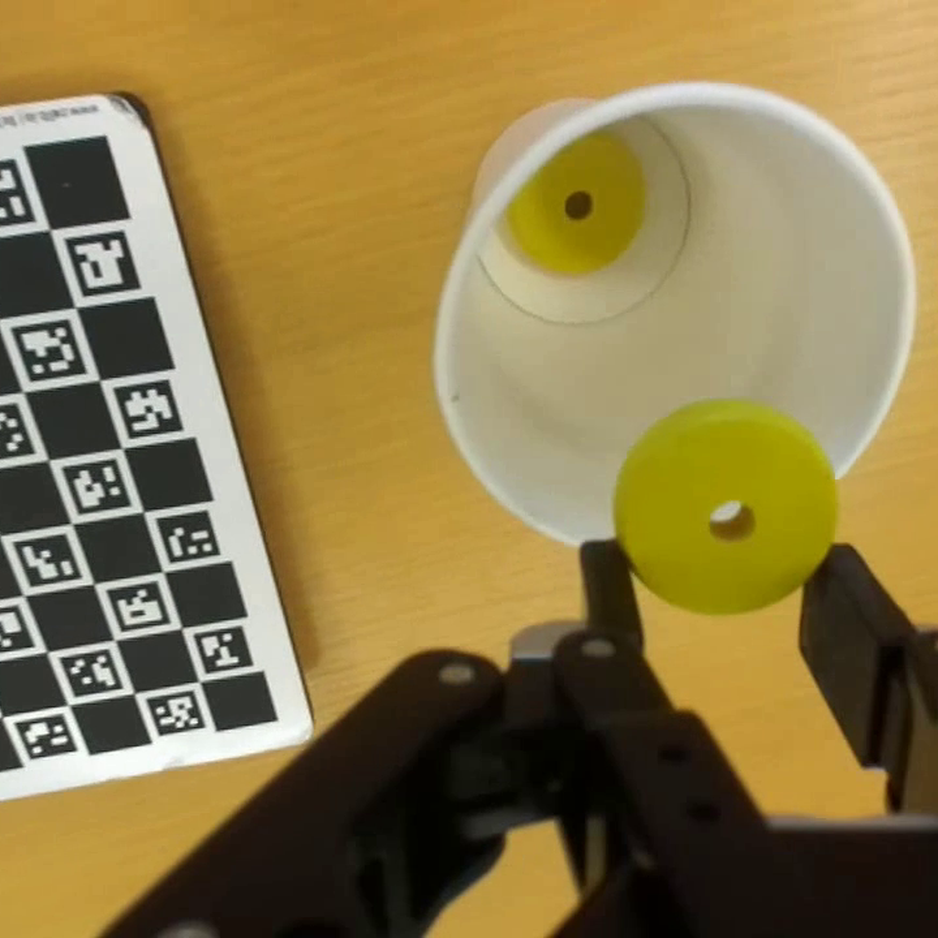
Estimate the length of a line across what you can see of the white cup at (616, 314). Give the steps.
True size ≈ 8.4 cm
Edge pixels: (433, 363), (907, 238)
Size in the image = √((907 - 433)² + (363 - 238)²) = 490 px
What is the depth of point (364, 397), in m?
0.281
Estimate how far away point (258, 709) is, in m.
0.305
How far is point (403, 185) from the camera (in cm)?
25.4
